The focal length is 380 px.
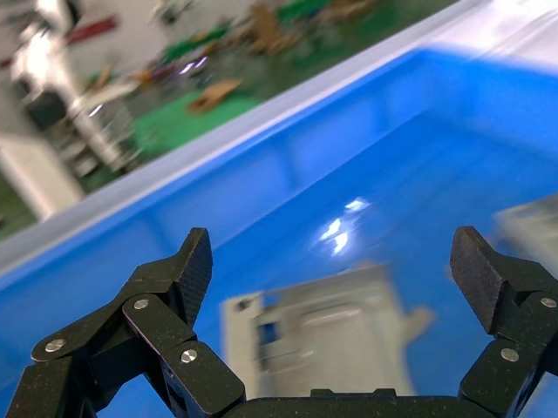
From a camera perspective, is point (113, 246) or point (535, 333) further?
point (113, 246)

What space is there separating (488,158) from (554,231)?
0.106m

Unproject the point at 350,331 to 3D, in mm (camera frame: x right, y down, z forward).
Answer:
(51, 86, 262)

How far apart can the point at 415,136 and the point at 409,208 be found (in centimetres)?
11.5

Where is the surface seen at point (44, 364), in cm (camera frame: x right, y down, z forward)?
(-5.4, 3.6, 8.9)

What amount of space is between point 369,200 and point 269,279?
122 mm

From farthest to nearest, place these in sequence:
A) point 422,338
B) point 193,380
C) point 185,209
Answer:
1. point 185,209
2. point 422,338
3. point 193,380

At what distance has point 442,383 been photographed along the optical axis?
22.4 centimetres

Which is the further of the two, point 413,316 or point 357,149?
point 357,149

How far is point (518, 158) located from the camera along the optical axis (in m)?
0.352

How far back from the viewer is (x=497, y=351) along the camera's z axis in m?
0.080

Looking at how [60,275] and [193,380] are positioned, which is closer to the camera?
[193,380]

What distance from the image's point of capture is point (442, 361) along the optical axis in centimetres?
23.4

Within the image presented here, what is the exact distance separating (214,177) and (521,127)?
0.986 feet

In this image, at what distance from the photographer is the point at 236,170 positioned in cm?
34.0

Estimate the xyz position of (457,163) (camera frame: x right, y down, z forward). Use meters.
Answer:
(0.179, -0.046, 0.369)

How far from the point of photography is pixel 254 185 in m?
0.358

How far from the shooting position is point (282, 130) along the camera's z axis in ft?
1.143

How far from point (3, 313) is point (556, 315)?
33.1 centimetres

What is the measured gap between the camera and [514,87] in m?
0.347

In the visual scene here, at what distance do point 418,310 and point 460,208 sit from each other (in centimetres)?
11.3

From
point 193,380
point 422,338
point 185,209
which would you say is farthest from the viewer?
point 185,209

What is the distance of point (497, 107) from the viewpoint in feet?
1.211
